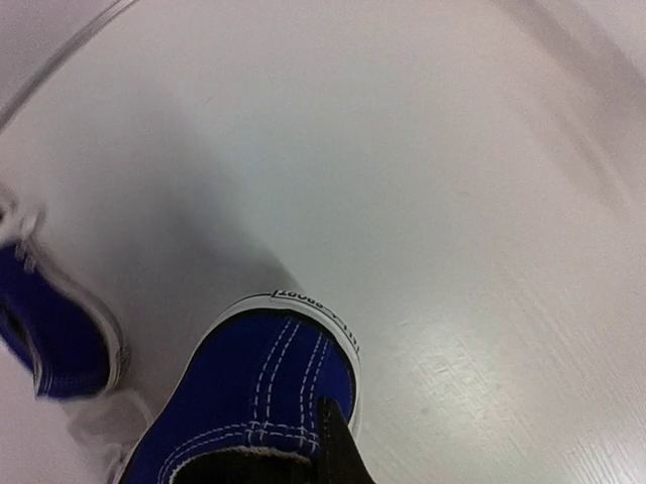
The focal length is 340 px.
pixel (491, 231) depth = 203 mm.
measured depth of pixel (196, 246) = 212 mm.
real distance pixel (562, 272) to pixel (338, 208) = 165 mm.
